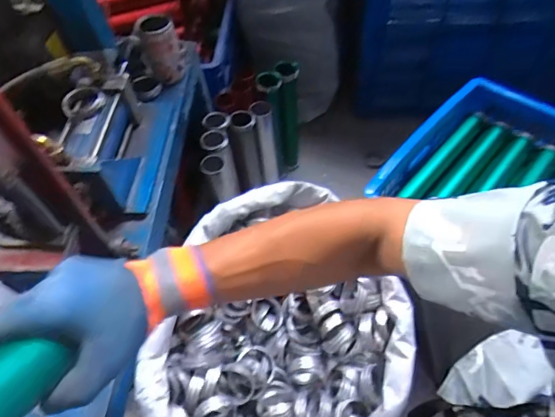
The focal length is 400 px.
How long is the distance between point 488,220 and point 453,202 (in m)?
0.038

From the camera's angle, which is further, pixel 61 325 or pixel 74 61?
pixel 74 61

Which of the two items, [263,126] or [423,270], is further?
[263,126]

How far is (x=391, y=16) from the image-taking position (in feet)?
3.196

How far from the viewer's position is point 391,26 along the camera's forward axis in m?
1.006

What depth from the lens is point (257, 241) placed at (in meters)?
0.385

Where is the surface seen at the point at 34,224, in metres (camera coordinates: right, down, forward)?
(-0.276, 0.018, 0.460)

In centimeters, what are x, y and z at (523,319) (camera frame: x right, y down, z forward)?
(18.4, 8.3, 30.4)

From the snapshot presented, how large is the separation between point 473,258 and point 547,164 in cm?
69.9

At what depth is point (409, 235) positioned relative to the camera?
341mm

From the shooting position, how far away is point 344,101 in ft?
4.144

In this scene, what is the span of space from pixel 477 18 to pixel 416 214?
0.848m

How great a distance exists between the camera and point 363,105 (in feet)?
4.131

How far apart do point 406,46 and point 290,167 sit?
0.458 m

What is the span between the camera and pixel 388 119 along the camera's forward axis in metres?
1.279

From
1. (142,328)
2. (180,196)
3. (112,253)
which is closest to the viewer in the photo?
(142,328)

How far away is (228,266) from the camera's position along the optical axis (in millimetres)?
371

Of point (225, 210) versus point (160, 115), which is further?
point (160, 115)

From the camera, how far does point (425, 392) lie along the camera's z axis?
0.626 meters

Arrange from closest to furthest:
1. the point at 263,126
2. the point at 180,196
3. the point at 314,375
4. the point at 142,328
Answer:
the point at 142,328 → the point at 314,375 → the point at 263,126 → the point at 180,196

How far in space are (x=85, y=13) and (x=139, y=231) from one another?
397mm

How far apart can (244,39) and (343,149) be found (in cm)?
47.0

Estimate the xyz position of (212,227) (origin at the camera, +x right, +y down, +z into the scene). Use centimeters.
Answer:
(-9.7, 2.8, 60.3)
